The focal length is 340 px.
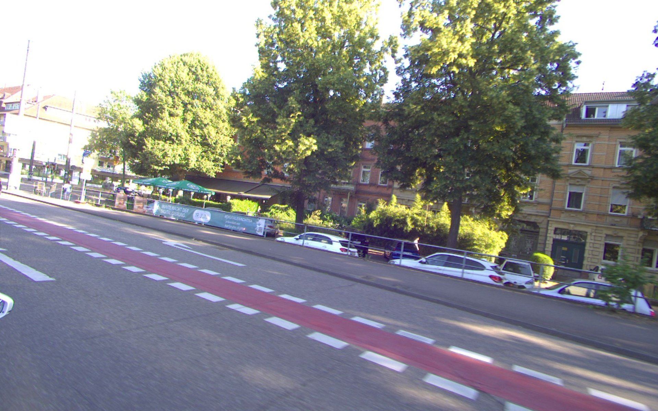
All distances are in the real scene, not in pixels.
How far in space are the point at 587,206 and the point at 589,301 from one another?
2038 cm

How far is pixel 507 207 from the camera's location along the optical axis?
21.3m

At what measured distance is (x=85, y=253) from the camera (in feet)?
24.2

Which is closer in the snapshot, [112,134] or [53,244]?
[53,244]

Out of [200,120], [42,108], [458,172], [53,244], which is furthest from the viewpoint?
[42,108]

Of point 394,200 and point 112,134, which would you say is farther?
point 112,134

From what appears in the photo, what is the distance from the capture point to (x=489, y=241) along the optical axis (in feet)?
77.5

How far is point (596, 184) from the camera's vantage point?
26.2 m

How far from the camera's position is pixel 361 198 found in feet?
118

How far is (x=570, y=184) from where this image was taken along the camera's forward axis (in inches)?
1065

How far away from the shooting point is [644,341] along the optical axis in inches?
239

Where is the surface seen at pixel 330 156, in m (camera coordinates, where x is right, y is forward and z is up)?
(-0.03, 18.63, 3.12)

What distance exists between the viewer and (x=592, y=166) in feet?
86.1

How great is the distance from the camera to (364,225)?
2776 centimetres

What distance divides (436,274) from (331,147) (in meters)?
10.6

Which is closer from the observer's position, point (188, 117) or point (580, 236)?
point (580, 236)

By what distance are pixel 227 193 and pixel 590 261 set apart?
36.1 metres

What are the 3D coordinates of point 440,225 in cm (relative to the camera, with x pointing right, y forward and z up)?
(822, 2516, -78)

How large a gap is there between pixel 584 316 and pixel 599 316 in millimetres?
544

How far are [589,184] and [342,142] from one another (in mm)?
21169

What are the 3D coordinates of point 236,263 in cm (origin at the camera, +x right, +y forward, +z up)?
(-245, 887, -122)

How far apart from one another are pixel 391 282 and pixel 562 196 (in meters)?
25.4

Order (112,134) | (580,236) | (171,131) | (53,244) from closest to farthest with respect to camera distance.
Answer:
1. (53,244)
2. (580,236)
3. (171,131)
4. (112,134)
